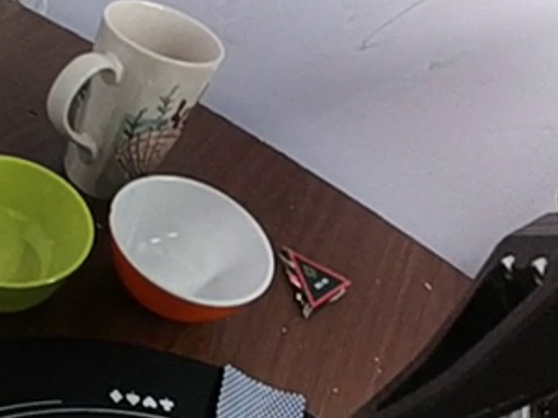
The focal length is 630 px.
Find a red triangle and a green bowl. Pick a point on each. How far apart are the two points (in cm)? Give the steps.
Red triangle: at (313, 281), depth ≈ 52.1 cm
Green bowl: at (0, 231), depth ≈ 39.8 cm
Offset in the image plane ≈ 22.5 cm
Depth offset = 52.1 - 39.8 = 12.3 cm
Distance = sqrt(offset in the image plane^2 + depth offset^2) = sqrt(22.5^2 + 12.3^2) = 25.6 cm
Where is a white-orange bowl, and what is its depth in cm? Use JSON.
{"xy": [186, 246], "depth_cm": 45.4}
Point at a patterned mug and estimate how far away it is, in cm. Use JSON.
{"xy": [132, 91], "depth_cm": 40.4}
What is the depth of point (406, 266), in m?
0.617
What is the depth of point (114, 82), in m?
0.400
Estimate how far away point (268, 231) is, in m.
0.549
